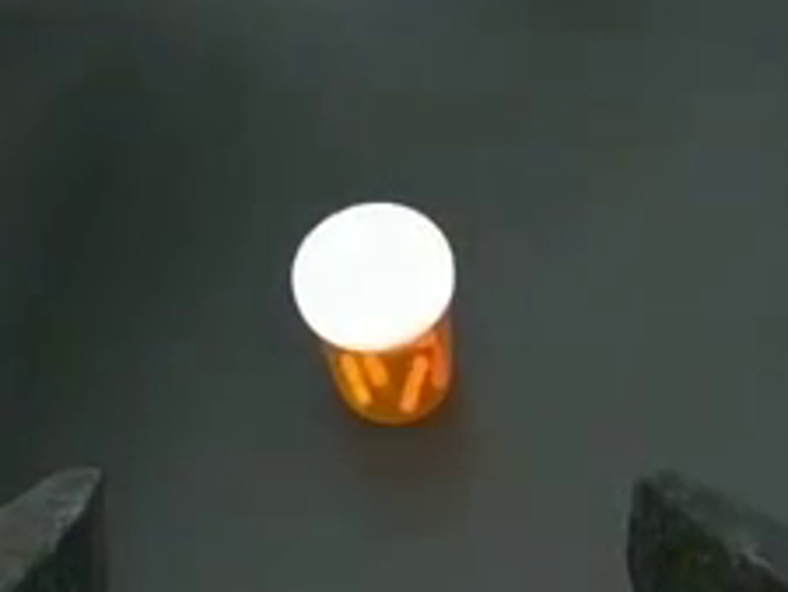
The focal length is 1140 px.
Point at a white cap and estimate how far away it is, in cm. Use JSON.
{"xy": [372, 271], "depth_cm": 32.1}
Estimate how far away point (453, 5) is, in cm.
44.7
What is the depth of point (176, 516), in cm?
37.3
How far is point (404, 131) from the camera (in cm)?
42.5
